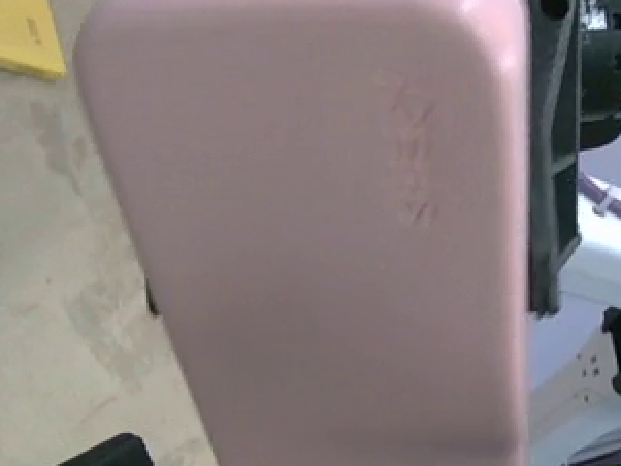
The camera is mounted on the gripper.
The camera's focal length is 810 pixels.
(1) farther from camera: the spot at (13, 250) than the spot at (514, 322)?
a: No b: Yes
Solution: b
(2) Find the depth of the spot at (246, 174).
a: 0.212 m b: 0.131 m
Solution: b
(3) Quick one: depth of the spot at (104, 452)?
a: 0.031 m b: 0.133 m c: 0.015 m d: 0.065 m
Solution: b
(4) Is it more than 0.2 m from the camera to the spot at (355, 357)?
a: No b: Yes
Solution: a
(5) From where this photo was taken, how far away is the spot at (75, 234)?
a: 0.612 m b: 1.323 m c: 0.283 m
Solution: a
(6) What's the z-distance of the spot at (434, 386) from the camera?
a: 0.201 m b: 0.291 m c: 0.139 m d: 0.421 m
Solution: c
